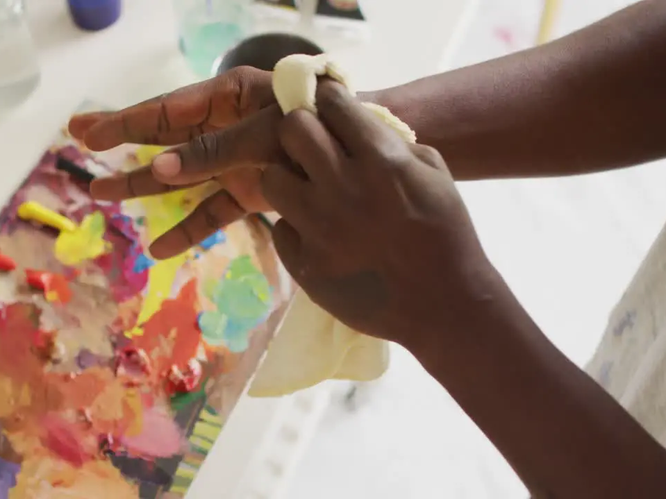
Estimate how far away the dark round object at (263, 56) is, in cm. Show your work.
Edge pixels: (220, 59), (323, 51)
Real size ≈ 8.7 cm
Size in the image = √((323 − 220)² + (59 − 51)²) = 103 px
Focal length ≈ 780 px
Distance = focal length × real size / size in the image = 780 × 8.7 / 103 = 65.9 cm
